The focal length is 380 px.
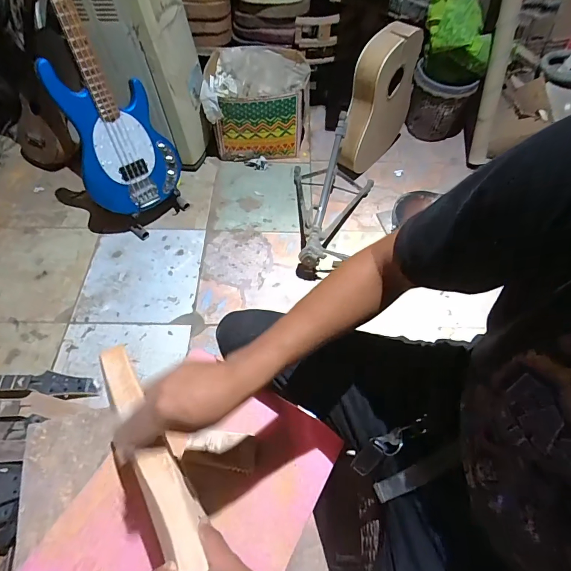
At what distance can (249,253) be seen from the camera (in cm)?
137.2

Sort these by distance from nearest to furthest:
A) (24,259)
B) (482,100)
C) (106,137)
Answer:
(106,137)
(24,259)
(482,100)

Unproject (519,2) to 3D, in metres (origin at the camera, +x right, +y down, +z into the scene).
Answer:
(0.858, -1.040, 1.383)

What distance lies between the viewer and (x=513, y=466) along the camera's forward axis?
356mm

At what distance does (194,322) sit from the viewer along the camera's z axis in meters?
1.235

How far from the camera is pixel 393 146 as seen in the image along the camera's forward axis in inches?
64.72

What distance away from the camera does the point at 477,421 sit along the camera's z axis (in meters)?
0.417

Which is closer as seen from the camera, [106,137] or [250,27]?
[106,137]

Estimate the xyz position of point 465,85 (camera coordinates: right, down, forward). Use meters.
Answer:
(0.696, -0.774, 1.456)

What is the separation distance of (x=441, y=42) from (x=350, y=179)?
1.914ft

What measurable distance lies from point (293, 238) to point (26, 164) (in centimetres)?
118.1

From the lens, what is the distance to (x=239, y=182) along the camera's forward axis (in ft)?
5.154

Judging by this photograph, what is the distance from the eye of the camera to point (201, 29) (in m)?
1.534

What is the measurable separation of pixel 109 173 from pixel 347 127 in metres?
0.845

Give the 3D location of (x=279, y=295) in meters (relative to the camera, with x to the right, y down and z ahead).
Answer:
(-0.022, 0.033, 1.279)

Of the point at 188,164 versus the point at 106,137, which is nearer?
the point at 106,137

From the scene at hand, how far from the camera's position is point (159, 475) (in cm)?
41.7

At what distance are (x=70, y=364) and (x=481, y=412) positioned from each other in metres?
1.099

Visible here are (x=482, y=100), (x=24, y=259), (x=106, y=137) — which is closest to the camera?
(x=106, y=137)

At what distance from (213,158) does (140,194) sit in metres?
0.405

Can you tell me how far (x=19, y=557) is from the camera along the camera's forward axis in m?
0.556

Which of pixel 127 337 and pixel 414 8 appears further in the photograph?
pixel 414 8

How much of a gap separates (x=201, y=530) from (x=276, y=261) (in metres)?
1.052
